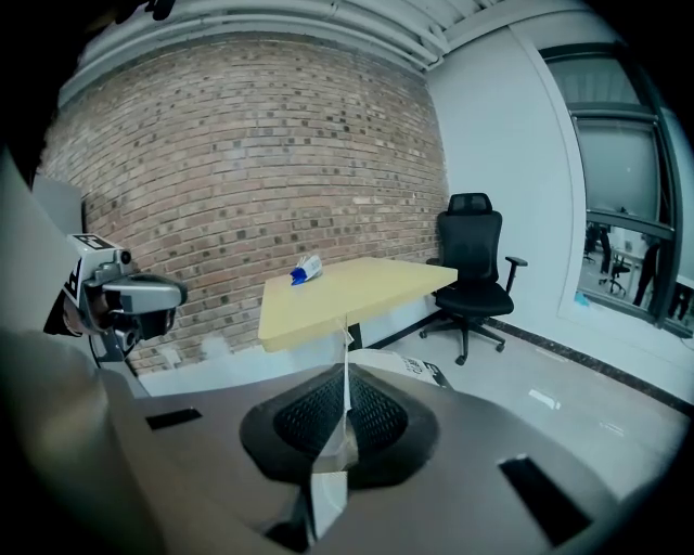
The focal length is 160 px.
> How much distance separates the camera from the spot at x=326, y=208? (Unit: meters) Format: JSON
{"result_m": 0.860}
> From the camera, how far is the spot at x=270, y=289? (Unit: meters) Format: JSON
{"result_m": 0.594}
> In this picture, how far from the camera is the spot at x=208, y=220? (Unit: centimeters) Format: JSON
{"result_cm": 61.0}
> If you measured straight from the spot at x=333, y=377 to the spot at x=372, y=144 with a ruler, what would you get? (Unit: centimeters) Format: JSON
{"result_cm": 125.2}
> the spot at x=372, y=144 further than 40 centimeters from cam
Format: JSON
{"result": true}
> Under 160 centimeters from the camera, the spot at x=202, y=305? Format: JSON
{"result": true}
